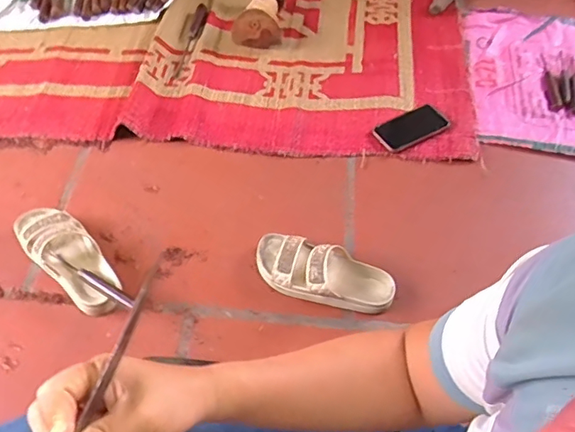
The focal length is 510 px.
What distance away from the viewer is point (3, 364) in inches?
28.75

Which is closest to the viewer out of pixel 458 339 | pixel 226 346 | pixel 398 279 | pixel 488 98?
pixel 458 339

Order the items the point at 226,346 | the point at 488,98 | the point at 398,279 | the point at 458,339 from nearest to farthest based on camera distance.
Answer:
the point at 458,339 → the point at 226,346 → the point at 398,279 → the point at 488,98

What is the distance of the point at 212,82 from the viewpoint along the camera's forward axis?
109.7 cm

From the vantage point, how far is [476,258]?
0.889m

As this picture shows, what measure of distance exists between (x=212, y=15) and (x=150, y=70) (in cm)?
25.5

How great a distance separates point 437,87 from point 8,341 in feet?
3.072

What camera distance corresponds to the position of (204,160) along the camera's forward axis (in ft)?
3.162

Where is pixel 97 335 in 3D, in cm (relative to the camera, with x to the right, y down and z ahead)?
(-28.5, 18.0, 76.4)

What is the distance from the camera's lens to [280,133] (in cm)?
100.8

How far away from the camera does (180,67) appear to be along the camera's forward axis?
1.130m

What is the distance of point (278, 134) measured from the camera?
100.8 cm

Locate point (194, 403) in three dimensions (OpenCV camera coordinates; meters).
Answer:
(-0.063, 0.127, 0.346)

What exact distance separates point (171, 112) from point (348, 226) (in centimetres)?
42.6

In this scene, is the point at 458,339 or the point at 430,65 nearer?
the point at 458,339

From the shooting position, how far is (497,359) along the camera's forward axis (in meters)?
0.296

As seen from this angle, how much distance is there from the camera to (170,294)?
2.644 feet

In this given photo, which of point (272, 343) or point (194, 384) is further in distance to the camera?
point (272, 343)

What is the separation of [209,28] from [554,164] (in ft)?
2.650

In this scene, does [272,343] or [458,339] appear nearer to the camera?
[458,339]

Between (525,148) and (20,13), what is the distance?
1163 millimetres

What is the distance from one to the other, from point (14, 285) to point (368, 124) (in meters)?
0.703

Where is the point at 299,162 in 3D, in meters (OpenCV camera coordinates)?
(0.022, -0.102, 0.971)
